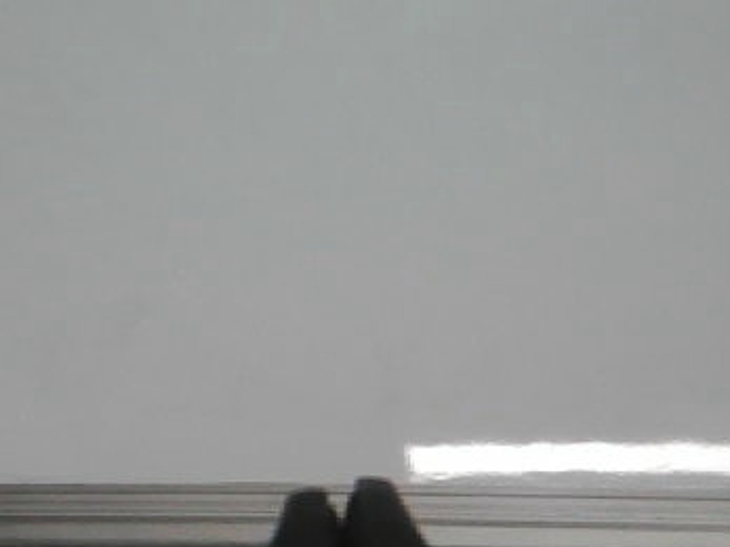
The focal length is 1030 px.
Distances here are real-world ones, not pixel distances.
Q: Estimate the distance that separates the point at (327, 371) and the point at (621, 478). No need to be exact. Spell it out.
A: nine centimetres
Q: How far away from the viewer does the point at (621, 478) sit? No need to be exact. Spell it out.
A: twenty-nine centimetres
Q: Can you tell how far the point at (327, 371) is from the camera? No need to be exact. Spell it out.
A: thirty centimetres
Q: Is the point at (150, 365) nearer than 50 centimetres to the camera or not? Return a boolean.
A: true
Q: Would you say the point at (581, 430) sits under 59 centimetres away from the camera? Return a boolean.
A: true
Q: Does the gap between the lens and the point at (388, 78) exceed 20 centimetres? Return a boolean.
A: true
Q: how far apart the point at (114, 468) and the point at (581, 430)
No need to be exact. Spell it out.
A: fourteen centimetres
